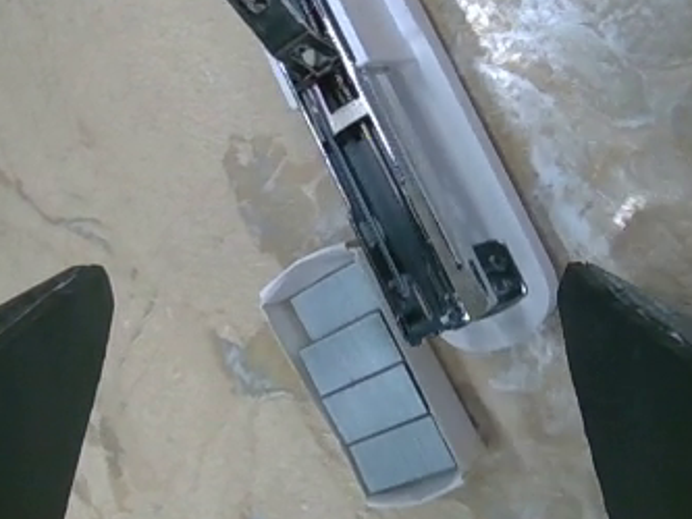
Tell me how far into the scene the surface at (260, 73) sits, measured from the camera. approx. 20 cm
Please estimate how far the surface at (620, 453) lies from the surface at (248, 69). approx. 13 cm
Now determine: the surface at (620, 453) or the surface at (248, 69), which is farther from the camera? the surface at (248, 69)
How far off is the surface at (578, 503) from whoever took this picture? approx. 18 cm
